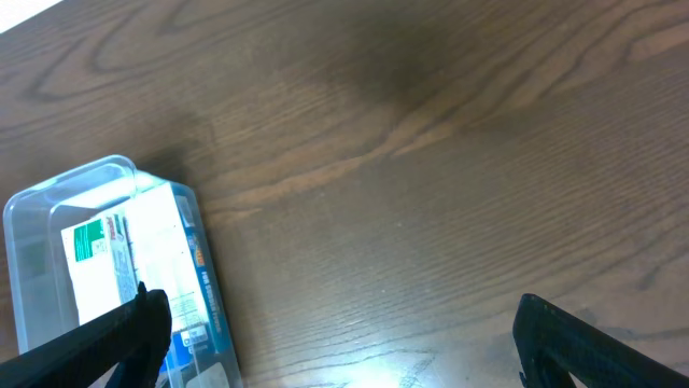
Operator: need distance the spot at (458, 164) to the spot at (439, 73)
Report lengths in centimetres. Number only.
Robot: 9
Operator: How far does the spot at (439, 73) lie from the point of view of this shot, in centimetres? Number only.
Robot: 33
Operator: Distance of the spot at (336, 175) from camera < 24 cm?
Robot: No
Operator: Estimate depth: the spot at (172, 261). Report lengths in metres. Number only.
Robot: 0.33
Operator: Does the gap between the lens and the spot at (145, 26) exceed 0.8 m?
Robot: No
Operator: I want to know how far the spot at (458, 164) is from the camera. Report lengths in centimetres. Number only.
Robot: 32
